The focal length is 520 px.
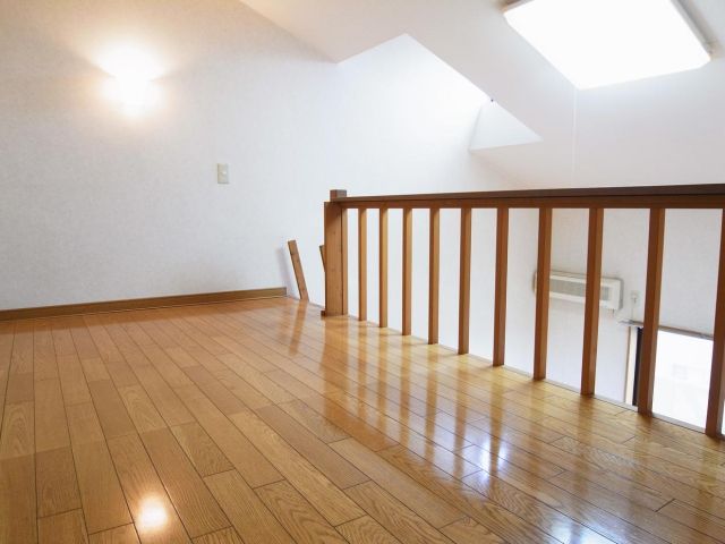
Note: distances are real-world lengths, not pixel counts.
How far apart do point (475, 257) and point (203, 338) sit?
129 inches

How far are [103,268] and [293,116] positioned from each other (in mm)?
1735

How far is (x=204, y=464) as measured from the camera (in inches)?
53.6

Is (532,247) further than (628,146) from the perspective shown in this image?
Yes

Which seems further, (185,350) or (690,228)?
(690,228)

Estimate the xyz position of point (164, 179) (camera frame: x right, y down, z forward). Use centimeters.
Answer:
(-133, -62, 348)

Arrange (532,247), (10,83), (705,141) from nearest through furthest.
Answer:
(10,83) → (705,141) → (532,247)

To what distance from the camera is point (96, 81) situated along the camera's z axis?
3.20 meters

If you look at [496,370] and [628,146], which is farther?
[628,146]

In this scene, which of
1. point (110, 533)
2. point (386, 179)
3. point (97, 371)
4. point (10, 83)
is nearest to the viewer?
point (110, 533)

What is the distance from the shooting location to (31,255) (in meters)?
3.10

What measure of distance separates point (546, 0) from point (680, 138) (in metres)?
1.63

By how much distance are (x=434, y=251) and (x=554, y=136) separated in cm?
235

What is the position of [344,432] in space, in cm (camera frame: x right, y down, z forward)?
(-5, 48, 156)

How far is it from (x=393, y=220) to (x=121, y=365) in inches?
109

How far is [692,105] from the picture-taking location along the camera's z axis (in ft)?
11.0

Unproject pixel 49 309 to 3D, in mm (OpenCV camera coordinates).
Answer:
(-1933, 234, 3195)

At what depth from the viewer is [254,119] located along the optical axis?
3.78 meters

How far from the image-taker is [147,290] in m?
3.49

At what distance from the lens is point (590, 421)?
1.63 metres

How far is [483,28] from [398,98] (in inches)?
53.3

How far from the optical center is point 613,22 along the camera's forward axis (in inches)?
118

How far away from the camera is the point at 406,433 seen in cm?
156
